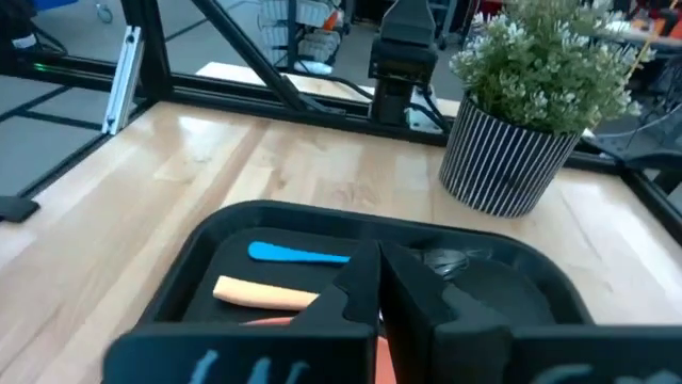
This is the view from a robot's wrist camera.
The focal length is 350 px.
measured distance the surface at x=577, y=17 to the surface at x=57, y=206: 509 millimeters
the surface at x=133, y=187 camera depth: 371 millimeters
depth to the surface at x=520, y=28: 302 millimeters
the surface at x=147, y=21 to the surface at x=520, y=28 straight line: 460 millimeters
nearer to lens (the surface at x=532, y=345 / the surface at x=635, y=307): the surface at x=532, y=345
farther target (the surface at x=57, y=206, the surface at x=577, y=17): the surface at x=57, y=206
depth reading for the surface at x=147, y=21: 461 millimeters
